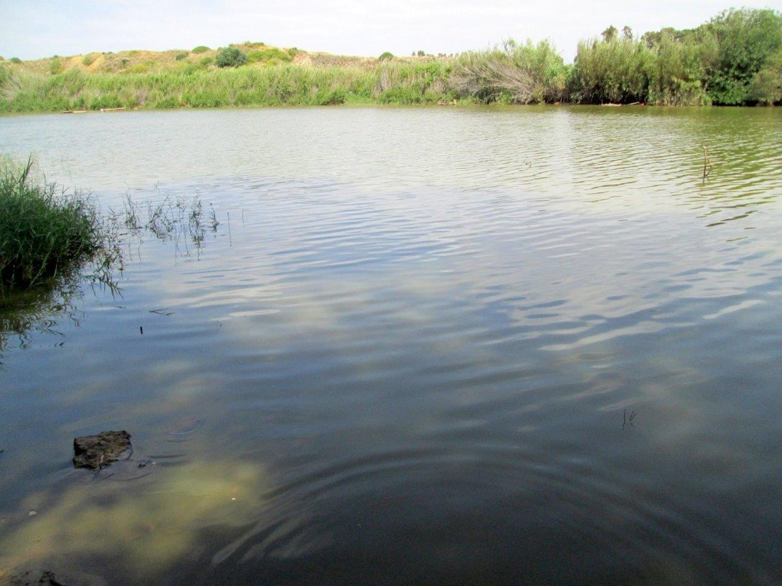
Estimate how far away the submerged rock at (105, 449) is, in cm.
367.0
